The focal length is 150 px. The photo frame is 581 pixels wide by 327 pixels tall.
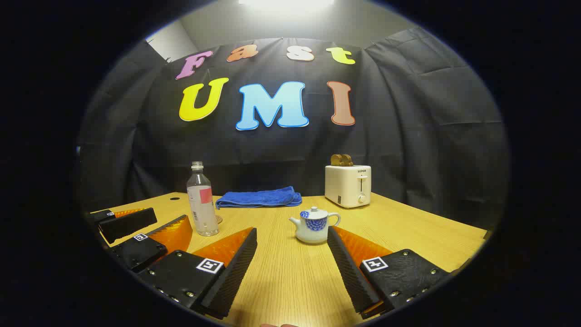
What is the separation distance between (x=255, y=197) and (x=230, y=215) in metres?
0.15

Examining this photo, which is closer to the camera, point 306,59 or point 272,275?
point 272,275

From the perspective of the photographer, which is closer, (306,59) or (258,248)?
(258,248)

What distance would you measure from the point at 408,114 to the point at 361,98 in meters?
0.30

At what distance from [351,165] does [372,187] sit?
0.30 metres

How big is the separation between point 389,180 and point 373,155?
6.99 inches

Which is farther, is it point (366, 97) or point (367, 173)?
point (366, 97)

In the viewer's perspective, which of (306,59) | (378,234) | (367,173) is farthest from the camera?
(306,59)

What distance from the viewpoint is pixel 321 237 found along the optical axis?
261 millimetres

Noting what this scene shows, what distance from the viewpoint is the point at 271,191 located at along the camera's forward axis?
66.3 cm

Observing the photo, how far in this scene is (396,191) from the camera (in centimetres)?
60.3

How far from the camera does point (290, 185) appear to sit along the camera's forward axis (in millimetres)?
680

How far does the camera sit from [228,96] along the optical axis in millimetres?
628

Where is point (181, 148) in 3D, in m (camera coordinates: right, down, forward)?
(-0.598, -0.116, 0.619)

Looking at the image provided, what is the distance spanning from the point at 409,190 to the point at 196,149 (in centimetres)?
111.1

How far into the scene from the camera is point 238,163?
2.154 feet

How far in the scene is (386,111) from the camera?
25.36 inches

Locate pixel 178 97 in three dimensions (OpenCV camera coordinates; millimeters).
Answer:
(-687, -476, 582)

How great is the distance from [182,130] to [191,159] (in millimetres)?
193

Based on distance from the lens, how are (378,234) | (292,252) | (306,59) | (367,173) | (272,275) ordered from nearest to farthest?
(272,275) < (292,252) < (378,234) < (367,173) < (306,59)

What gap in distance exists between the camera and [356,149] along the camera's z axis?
702 millimetres

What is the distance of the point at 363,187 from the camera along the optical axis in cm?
45.6

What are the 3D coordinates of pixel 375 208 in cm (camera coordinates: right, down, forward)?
(30.0, 16.7, 44.0)
